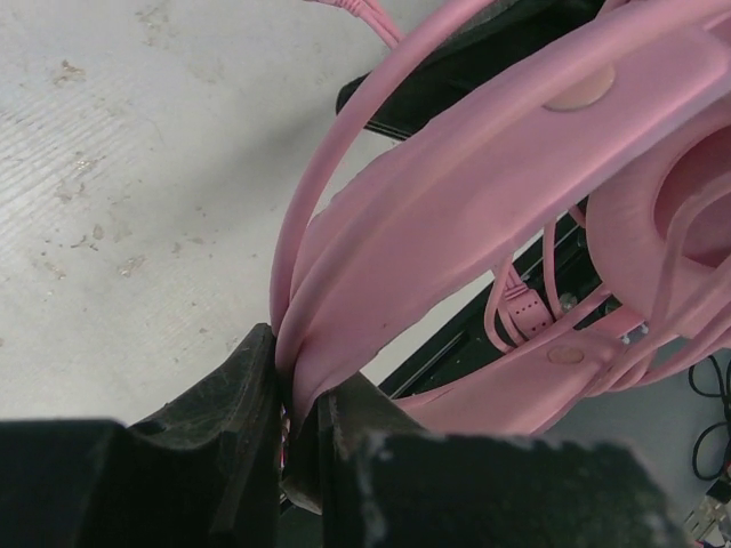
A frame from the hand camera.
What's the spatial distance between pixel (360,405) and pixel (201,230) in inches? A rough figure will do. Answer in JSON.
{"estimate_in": 12}
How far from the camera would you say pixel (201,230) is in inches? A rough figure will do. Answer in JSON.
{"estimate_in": 14}
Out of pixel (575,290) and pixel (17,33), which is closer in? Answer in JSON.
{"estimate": "pixel (17,33)"}
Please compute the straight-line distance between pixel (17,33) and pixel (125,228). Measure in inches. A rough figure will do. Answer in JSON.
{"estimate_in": 5}
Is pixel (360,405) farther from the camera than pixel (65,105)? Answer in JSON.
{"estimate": false}
